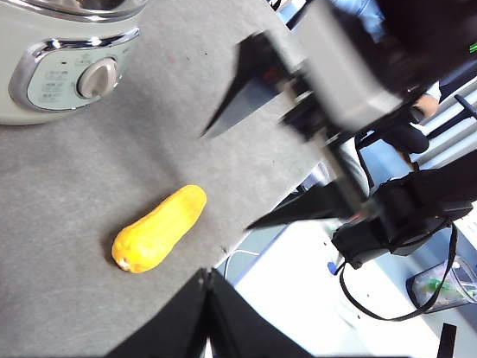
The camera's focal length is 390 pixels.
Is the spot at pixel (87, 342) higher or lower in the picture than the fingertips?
lower
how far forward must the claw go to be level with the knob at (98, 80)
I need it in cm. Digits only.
22.0
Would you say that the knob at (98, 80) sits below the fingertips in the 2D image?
no
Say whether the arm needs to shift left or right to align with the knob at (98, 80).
left
